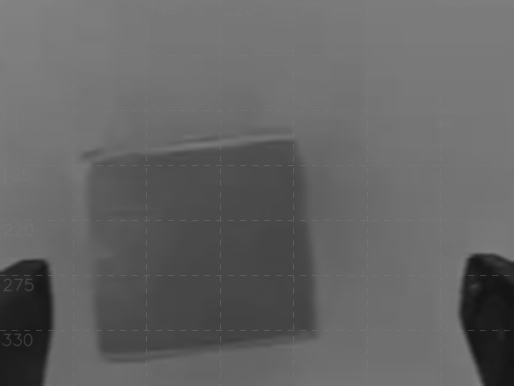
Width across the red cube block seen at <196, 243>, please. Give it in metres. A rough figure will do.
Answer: Best guess: 0.03 meters.
